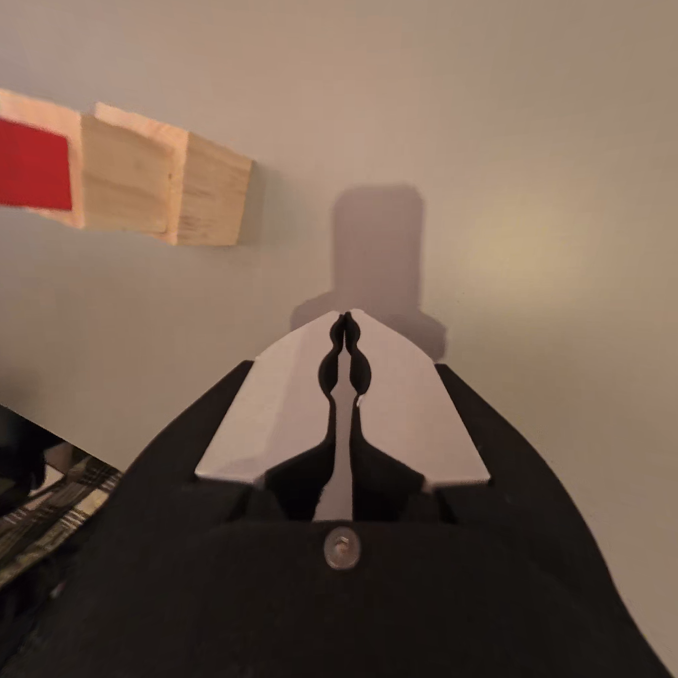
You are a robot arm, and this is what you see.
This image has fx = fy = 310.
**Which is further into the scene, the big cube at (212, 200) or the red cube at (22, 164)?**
the big cube

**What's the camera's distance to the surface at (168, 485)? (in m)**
0.062 metres

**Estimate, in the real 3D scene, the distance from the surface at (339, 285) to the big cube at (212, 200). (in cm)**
8.2 centimetres

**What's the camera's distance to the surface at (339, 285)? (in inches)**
7.3 inches

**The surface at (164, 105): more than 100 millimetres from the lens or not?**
yes

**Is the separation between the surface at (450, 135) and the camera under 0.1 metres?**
no

